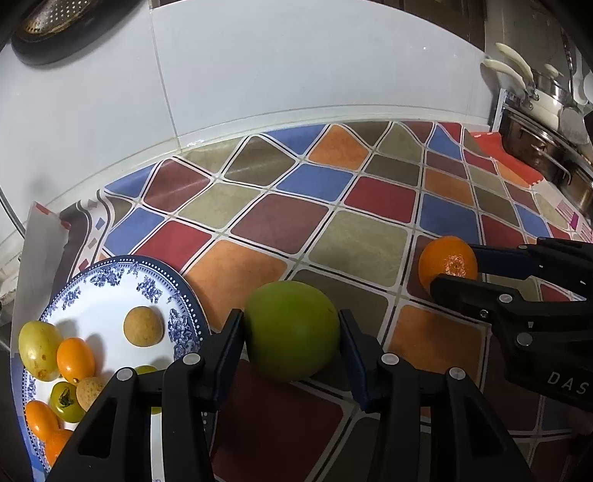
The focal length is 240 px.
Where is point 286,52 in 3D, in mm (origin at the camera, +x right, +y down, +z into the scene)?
(-10, -239, 228)

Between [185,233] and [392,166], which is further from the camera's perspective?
[392,166]

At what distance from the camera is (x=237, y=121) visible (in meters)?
0.27

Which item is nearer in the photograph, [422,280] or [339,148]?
[422,280]

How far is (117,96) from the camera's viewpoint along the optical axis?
17.9cm

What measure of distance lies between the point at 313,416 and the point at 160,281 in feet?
0.44

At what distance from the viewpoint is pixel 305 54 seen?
0.777 ft

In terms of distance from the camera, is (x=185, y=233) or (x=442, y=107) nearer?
(x=185, y=233)

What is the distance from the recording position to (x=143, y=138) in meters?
0.23

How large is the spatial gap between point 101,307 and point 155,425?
0.11 metres

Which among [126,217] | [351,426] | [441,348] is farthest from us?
[126,217]

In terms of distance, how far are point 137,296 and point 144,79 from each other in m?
0.24

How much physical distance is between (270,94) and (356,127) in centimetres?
12.5

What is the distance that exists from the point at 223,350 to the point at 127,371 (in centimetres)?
4.0

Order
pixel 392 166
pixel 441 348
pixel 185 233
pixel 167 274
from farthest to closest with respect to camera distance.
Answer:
pixel 392 166
pixel 185 233
pixel 167 274
pixel 441 348

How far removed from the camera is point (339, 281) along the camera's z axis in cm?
15.9

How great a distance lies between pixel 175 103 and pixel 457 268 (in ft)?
1.04

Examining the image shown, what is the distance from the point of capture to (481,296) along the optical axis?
0.09 m

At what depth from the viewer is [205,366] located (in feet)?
0.23

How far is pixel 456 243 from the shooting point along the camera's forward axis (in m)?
0.12

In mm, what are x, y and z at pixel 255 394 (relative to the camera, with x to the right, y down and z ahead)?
(-22, 82, 107)

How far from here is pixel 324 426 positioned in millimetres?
92

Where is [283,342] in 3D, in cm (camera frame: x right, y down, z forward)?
(-0.5, 4.1, 8.9)
